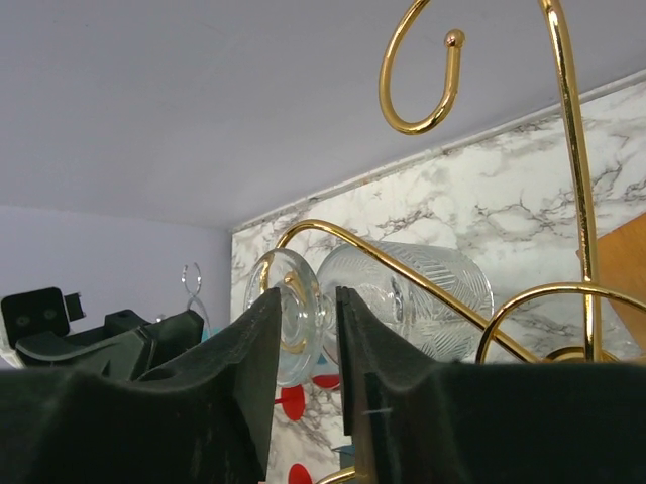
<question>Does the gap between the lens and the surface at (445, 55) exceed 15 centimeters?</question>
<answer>yes</answer>
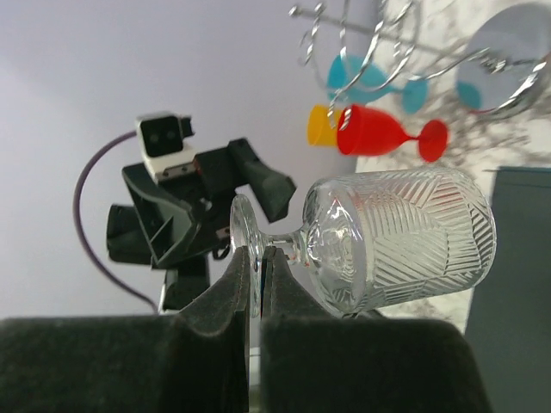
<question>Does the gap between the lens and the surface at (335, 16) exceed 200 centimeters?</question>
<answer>no</answer>
